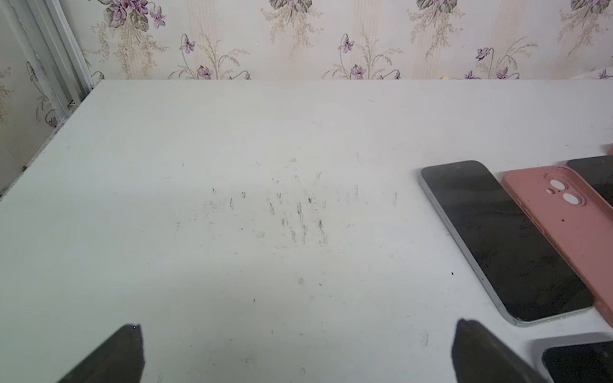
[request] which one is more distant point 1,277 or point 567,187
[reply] point 567,187
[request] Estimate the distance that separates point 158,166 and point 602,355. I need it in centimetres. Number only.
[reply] 38.0
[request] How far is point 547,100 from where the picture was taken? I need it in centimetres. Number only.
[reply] 43.6
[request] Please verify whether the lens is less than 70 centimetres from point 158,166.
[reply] Yep
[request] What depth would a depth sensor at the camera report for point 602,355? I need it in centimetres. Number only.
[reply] 21.1
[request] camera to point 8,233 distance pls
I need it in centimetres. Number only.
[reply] 27.4
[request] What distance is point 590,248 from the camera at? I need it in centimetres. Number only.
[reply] 27.4
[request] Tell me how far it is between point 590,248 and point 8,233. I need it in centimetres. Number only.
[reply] 49.3
